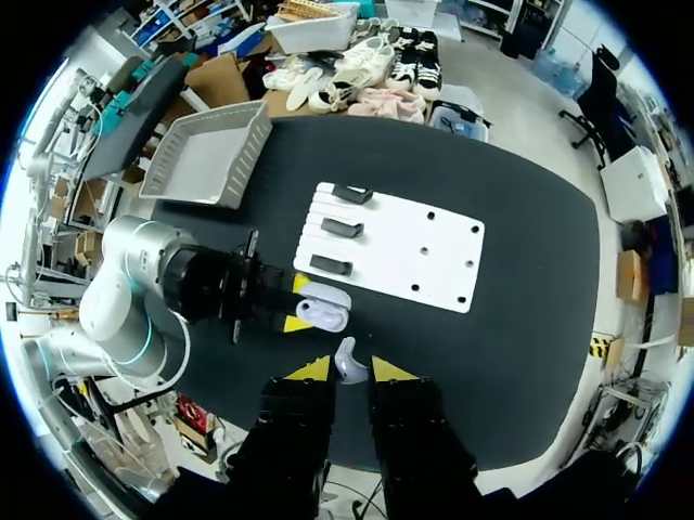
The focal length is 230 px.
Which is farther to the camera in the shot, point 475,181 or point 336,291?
point 475,181

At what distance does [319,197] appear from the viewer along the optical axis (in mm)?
377

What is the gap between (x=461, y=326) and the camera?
340 mm

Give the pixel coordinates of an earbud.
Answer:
(344, 355)

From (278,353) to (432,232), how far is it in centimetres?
33.5

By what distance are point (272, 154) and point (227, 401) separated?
1.747 ft

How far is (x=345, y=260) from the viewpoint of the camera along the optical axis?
363mm

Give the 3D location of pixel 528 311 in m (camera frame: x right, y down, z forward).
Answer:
(0.324, 0.072, 0.324)

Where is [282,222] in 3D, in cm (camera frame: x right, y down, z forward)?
(-12.5, -8.9, 39.2)

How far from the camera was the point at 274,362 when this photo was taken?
373 millimetres

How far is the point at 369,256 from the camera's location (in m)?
0.360

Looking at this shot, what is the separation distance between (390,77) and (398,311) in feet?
2.738

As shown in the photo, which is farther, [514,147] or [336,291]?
[514,147]

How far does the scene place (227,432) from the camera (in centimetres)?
112.7

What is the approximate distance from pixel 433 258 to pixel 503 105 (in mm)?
1796

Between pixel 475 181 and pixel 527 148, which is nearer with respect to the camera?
pixel 475 181

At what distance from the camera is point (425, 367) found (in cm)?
34.2

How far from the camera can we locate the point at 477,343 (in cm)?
33.3
